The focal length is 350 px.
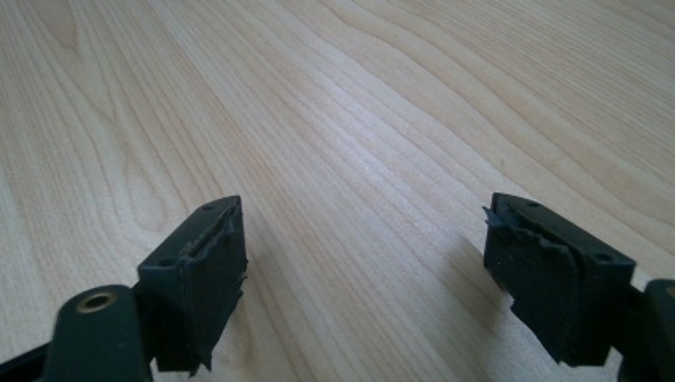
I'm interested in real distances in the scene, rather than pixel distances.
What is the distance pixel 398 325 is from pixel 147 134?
0.362 feet

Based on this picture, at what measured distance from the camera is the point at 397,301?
0.324 feet

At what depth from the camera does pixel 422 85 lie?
14.1 centimetres

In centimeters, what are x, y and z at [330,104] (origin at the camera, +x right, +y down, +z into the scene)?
(-0.3, -3.4, 13.6)

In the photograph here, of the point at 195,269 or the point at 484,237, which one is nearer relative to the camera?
the point at 195,269

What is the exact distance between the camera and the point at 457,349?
0.304 ft

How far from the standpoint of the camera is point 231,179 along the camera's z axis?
0.119m

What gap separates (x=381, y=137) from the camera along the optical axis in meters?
0.128

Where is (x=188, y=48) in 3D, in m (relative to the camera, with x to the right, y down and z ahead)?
(-0.066, -0.063, 0.153)

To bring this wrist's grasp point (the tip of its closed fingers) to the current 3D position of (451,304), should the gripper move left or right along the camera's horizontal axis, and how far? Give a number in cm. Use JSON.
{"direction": "right", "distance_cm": 2.4}

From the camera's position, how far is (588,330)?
61 millimetres

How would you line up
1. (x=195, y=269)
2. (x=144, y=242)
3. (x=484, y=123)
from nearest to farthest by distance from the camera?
(x=195, y=269), (x=144, y=242), (x=484, y=123)

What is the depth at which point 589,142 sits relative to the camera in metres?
0.127

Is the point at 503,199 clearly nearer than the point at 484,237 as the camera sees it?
Yes

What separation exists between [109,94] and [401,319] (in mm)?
139

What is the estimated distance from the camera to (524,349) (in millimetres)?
92

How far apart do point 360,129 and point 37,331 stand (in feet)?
0.378

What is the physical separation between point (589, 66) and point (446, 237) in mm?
107

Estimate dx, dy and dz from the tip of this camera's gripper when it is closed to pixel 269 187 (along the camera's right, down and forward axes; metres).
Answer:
(-0.032, -0.008, 0.005)

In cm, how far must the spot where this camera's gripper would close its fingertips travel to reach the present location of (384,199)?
0.8

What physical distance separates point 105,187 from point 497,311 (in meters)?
0.131

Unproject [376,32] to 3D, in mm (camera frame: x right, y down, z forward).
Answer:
(18, -73, 158)

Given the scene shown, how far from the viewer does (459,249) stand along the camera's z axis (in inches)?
4.19

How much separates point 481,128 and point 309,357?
10.0 centimetres

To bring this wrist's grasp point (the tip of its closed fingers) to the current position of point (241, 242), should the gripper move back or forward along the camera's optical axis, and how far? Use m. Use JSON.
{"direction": "back", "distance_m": 0.029}

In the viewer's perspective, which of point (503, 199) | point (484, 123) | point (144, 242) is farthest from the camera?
point (484, 123)
